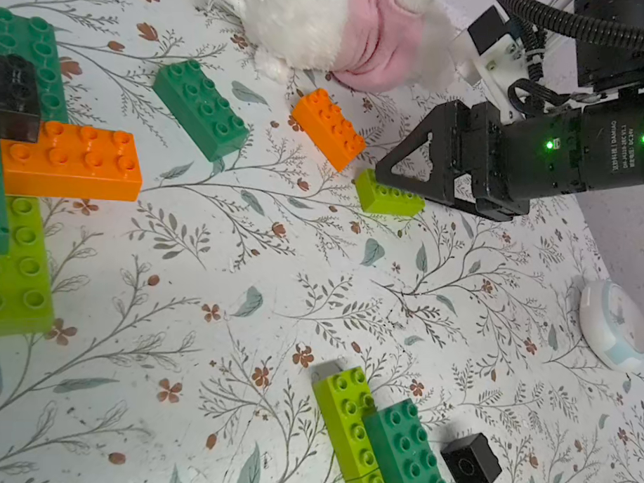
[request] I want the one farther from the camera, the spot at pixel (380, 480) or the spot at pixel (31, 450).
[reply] The spot at pixel (380, 480).
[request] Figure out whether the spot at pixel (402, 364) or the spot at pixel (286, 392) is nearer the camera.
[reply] The spot at pixel (286, 392).
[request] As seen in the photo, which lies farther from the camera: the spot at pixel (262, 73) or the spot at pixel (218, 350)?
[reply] The spot at pixel (262, 73).
